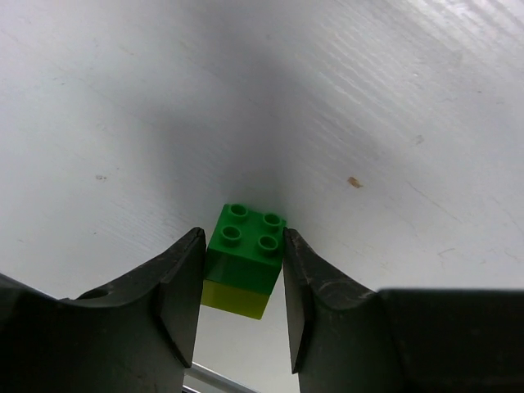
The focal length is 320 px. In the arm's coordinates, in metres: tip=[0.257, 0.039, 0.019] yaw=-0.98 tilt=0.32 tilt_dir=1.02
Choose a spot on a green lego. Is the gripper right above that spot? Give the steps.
Green lego: pixel (246, 243)
Going straight down, the gripper lands at: (244, 235)
Error right in the image: about 0.002 m
Error up in the image: about 0.003 m
Image right, in the arm's axes = (cos(yaw), sin(yaw)) = (cos(-0.98), sin(-0.98)) = (0.557, -0.830)
Image up, in the arm's axes = (-sin(yaw), cos(yaw)) = (0.830, 0.557)
Move = error right * image right + error up * image up = 0.002 * (0.557, -0.830) + 0.003 * (0.830, 0.557) = (0.004, 0.000) m
New position = tip + move = (0.257, 0.039) + (0.004, 0.000) = (0.261, 0.039) m
Length of the move = sqrt(0.004^2 + 0.000^2) = 0.004 m
Lined up (within 0.02 m)? 0.004 < 0.02, so yes
